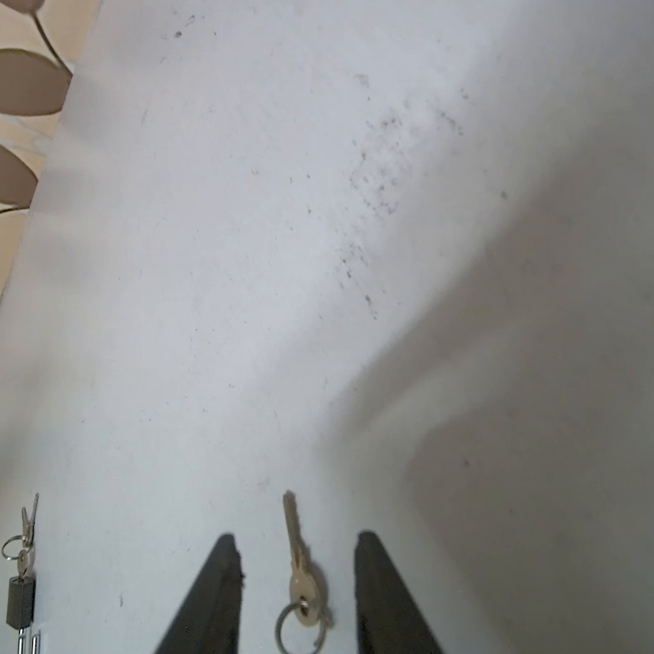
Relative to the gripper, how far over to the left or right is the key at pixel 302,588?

0.2 cm to the right

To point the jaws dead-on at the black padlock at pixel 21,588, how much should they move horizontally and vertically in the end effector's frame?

20.2 cm to the left / 22.2 cm down

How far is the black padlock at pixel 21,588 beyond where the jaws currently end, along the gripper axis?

about 13.3 cm

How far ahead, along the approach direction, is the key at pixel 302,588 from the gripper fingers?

about 1.7 cm

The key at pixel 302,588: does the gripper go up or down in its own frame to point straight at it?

down

